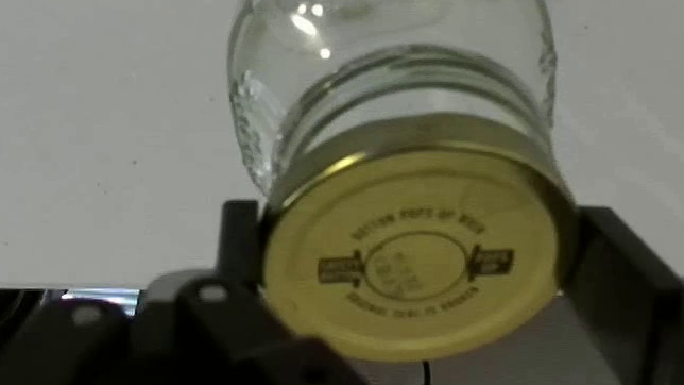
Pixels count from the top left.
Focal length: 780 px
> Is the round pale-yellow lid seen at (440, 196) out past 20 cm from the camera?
no
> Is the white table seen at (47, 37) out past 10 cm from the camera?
yes
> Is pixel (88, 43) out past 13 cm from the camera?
yes
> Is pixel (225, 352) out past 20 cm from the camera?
no
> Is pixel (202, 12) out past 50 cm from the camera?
no
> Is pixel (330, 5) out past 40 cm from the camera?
no
